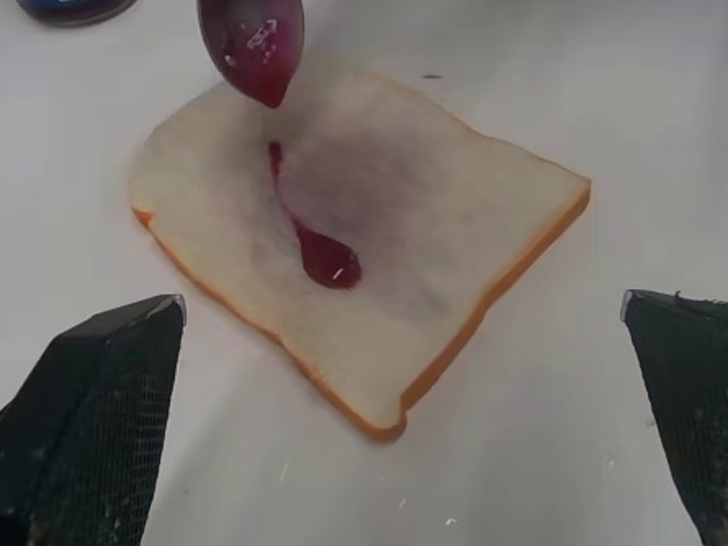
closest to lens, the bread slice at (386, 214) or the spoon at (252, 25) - The spoon
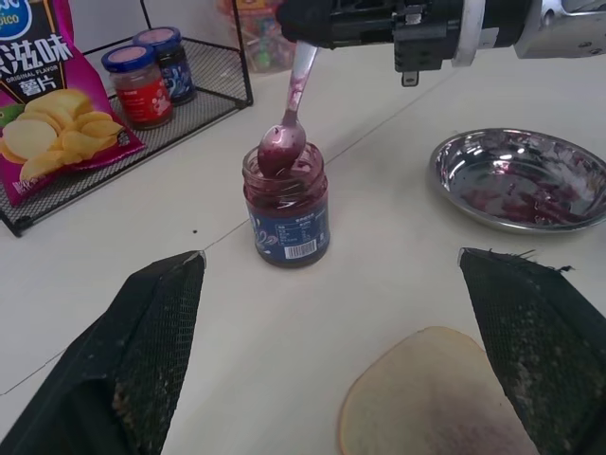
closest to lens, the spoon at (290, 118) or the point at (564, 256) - The spoon at (290, 118)
